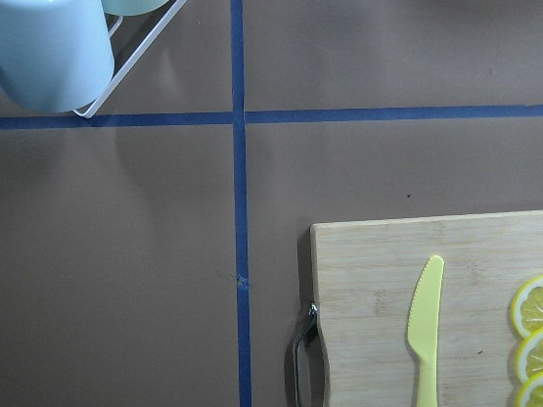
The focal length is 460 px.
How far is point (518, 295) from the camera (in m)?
0.35
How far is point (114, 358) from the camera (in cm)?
36.4
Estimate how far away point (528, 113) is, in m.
0.37
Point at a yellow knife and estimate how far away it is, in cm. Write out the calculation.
Pixel: (422, 333)
Edges: (407, 337), (437, 338)
Size in pixels = sqrt((437 - 407)**2 + (338 - 337)**2) = 30 px
True size ~ 2.3 cm
Distance = focal length * true size / size in pixels = 460 * 2.3 / 30 = 35.3 cm
